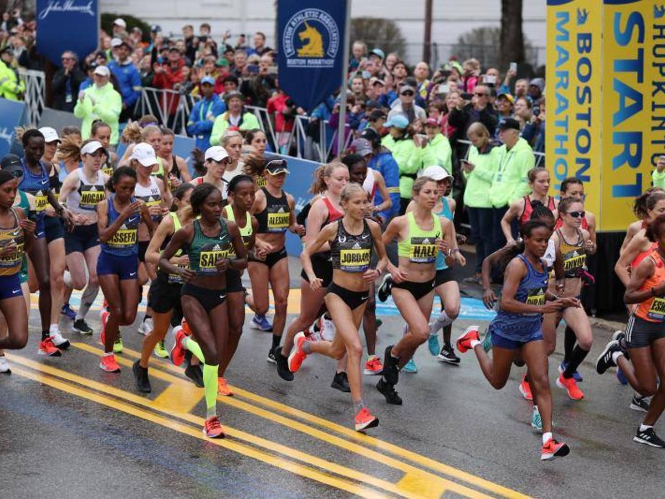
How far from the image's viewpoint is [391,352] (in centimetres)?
1058

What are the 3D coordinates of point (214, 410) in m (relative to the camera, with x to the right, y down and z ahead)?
(-0.85, 1.15, 9.25)

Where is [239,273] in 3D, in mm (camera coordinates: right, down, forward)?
(-726, 184, 10106)

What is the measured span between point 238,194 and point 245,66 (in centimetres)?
1164

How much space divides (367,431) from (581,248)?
268cm

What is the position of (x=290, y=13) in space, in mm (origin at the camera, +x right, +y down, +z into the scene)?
(-551, -3105, 17013)

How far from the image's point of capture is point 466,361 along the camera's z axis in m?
12.1

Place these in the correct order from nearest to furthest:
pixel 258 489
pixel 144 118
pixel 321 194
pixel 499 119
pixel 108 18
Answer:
pixel 258 489
pixel 321 194
pixel 144 118
pixel 499 119
pixel 108 18

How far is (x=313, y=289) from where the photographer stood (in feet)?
34.1

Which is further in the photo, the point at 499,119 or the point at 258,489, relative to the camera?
the point at 499,119

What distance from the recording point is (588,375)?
11731 mm

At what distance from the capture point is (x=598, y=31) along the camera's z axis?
1386 centimetres

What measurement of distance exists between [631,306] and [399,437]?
2039 millimetres

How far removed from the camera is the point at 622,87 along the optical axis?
1405 centimetres

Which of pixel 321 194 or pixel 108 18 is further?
pixel 108 18

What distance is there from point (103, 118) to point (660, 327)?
1198 cm

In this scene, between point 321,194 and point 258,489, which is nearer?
point 258,489

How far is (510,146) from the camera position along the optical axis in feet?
49.6

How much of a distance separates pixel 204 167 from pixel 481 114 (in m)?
5.51

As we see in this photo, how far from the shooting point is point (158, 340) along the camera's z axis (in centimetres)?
1038

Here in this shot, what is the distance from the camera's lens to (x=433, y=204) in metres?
10.4

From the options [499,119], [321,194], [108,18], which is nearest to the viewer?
[321,194]

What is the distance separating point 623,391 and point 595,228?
2.13 metres
